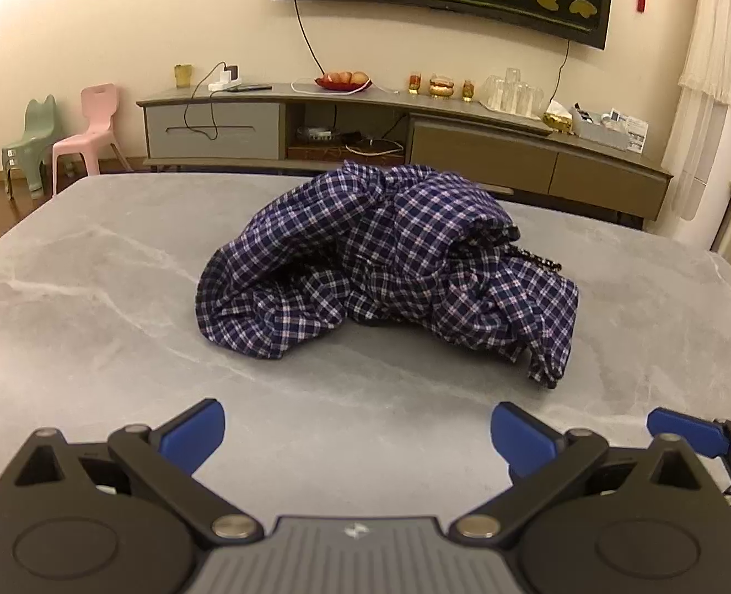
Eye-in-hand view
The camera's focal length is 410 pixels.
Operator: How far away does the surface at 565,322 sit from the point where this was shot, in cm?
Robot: 27.8 centimeters.
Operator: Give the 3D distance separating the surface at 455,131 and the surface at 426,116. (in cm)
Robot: 15.8 centimeters.
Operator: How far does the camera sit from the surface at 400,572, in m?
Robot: 0.050 meters.
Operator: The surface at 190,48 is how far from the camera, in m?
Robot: 1.855 meters.
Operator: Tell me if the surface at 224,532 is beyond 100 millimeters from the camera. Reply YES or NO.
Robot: NO.
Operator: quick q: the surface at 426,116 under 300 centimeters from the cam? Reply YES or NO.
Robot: YES.
